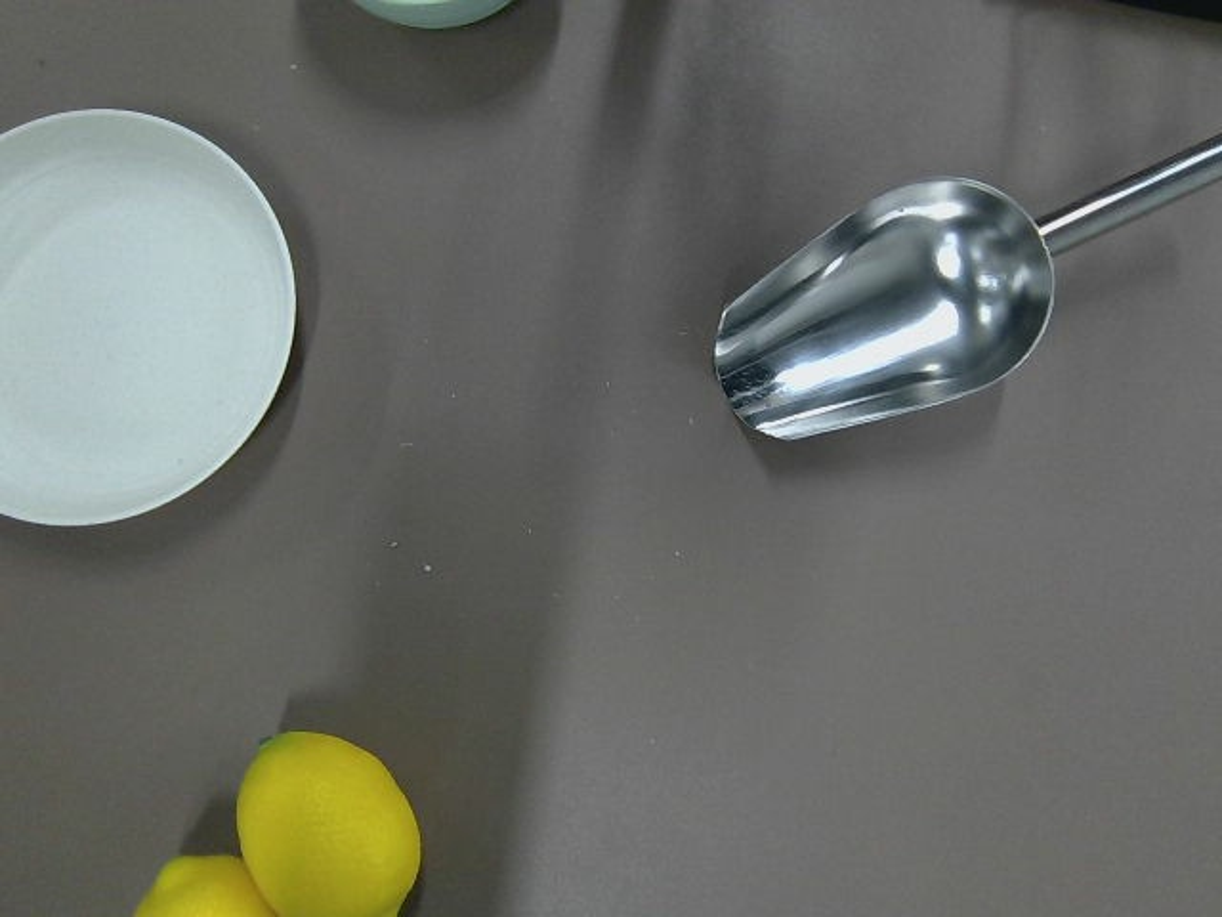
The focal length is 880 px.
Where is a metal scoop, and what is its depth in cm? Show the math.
Pixel: (888, 310)
Edge pixels: (946, 180), (1004, 378)
Size in the image = √((1004 - 946)² + (378 - 180)²) = 206 px
True size ≈ 9.0 cm
Depth = focal length · true size / size in the image = 880 · 9.0 / 206 = 38.4 cm
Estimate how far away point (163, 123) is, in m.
0.423
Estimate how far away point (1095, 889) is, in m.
0.391
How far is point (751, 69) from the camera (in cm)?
43.9
